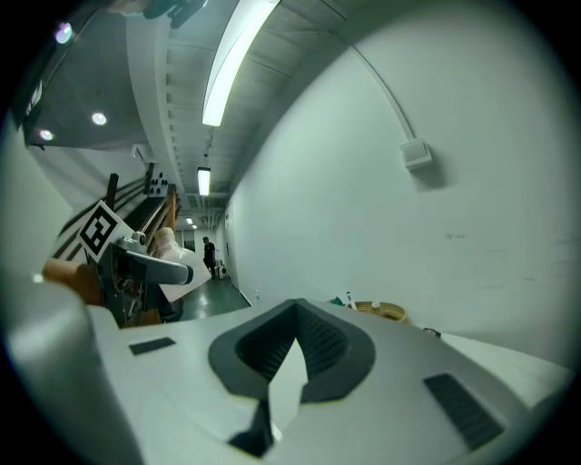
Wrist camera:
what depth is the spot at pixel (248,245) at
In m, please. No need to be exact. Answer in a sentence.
The spot at pixel (248,245) sits 1.87 meters from the camera.
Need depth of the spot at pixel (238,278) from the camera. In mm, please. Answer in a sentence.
The depth of the spot at pixel (238,278) is 2708 millimeters.
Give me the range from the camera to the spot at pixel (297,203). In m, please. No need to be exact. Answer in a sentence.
The spot at pixel (297,203) lies at roughly 0.90 meters from the camera.
